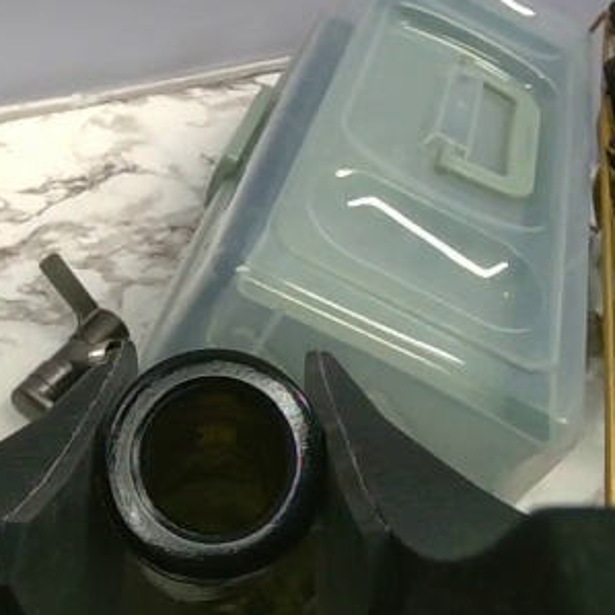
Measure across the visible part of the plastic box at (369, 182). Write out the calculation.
Actual span ≈ 22.6 cm
Edges: (237, 133), (586, 264)
Span in pixels = sqrt((586 - 237)^2 + (264 - 133)^2) = 373 px
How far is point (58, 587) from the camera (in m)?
0.09
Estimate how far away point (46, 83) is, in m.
0.67
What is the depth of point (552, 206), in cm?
46.0
